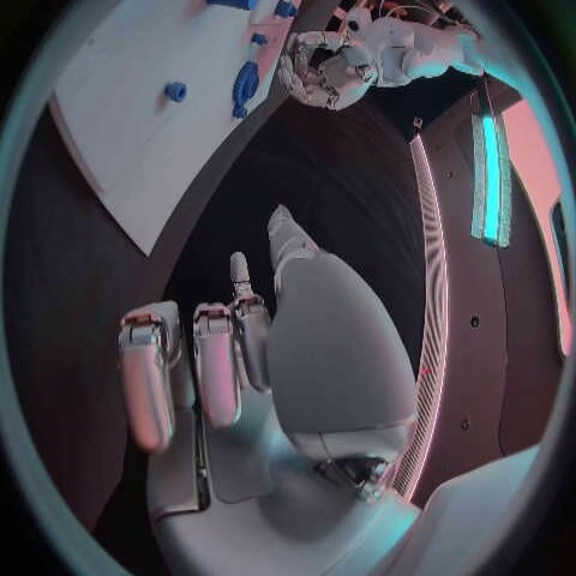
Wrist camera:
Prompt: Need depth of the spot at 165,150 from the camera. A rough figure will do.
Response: 5 in.

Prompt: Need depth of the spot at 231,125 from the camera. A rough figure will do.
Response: 9 in.

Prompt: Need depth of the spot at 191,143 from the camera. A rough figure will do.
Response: 6 in.

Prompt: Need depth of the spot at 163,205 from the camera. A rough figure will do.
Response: 6 in.

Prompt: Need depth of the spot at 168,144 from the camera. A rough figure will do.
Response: 5 in.

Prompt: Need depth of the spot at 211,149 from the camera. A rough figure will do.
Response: 8 in.

